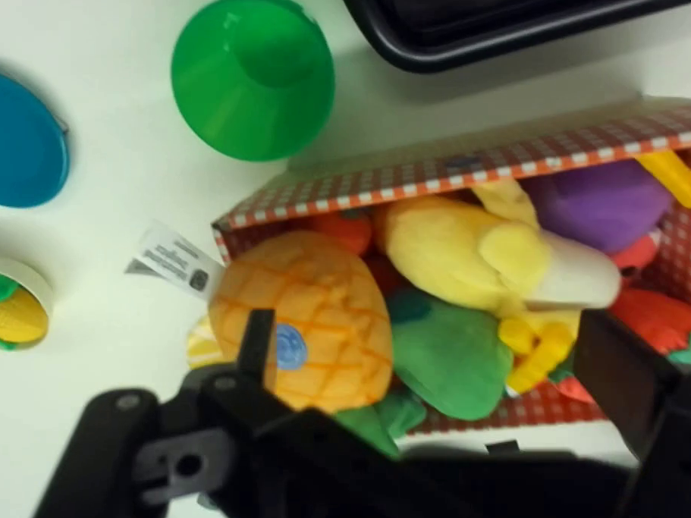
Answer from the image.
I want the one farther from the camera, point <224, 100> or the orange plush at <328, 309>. Point <224, 100>
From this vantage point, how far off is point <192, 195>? Approximately 383 mm
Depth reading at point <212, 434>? Approximately 110 mm
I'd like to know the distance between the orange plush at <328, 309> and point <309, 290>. Approximately 12 mm
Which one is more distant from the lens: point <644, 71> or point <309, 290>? Point <644, 71>
